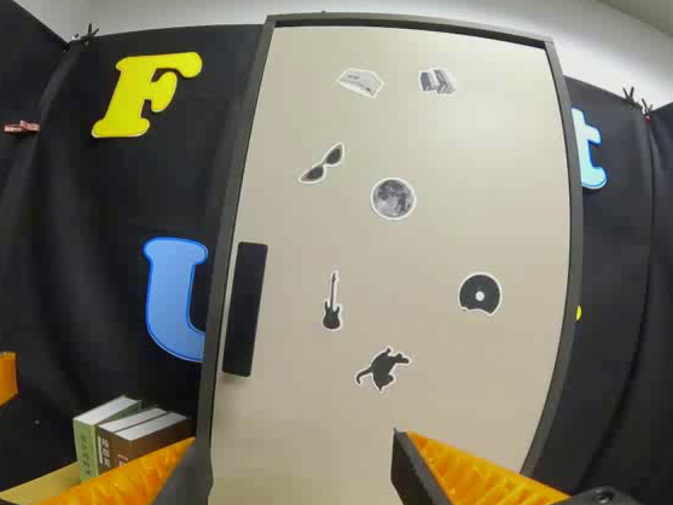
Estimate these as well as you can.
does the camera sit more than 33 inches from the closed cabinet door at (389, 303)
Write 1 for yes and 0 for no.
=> 0
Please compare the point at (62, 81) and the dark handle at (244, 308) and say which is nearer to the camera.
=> the dark handle at (244, 308)
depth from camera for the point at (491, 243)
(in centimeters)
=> around 36.9 centimeters
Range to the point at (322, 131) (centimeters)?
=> around 40.4 centimeters
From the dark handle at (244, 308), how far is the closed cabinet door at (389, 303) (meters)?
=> around 0.146 meters
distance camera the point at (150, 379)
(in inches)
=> around 31.7 inches
